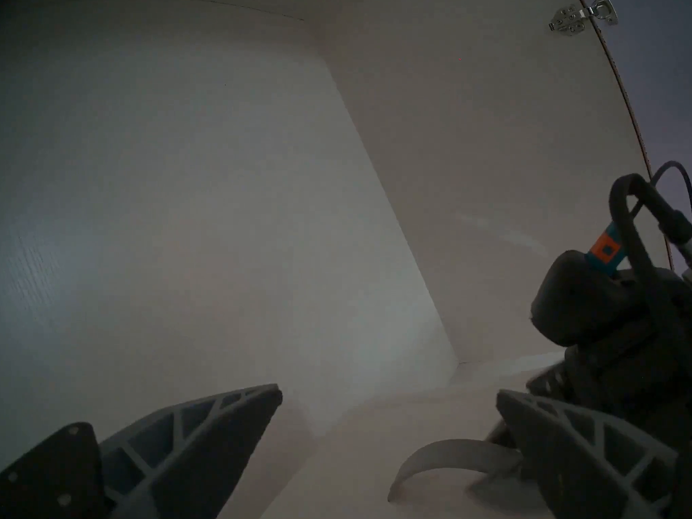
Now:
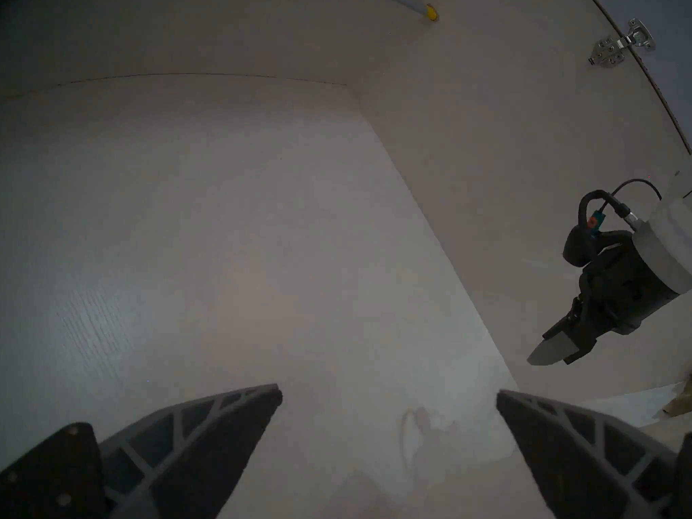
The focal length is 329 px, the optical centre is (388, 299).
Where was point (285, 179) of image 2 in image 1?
[229, 107]
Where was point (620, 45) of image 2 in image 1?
[582, 15]
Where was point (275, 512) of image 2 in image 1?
hidden
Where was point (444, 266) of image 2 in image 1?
[389, 218]
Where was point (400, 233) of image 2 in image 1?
[347, 178]
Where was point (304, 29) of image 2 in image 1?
out of view
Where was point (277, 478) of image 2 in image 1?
hidden
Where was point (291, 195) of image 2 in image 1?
[234, 124]
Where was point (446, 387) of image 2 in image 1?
[379, 333]
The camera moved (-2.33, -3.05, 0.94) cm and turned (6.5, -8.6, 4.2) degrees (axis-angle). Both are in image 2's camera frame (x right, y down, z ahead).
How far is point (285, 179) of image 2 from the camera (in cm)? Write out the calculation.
Match in image 1: (229, 107)
Lens distortion: too large to triangulate
Depth ≈ 54.7 cm
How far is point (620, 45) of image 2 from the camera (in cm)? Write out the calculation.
Match in image 1: (582, 15)
Lens distortion: too large to triangulate
Depth ≈ 43.5 cm
